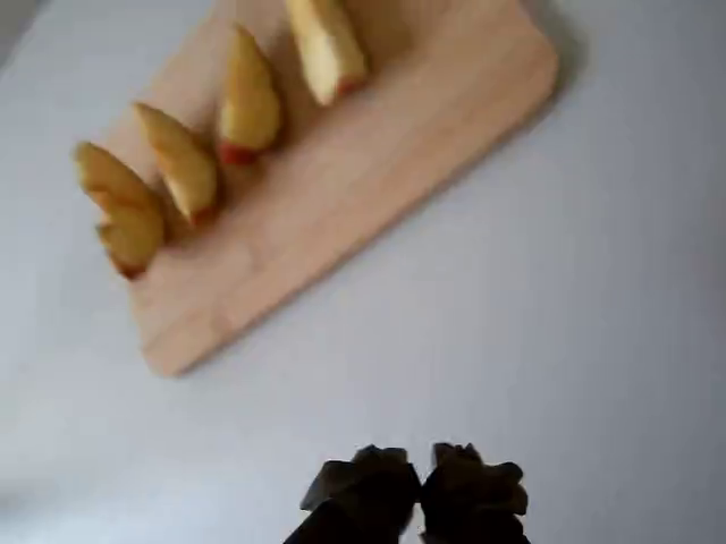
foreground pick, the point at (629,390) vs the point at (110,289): The point at (629,390).
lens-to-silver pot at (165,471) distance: Not found.
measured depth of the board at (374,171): 178 mm.
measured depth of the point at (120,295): 261 mm.
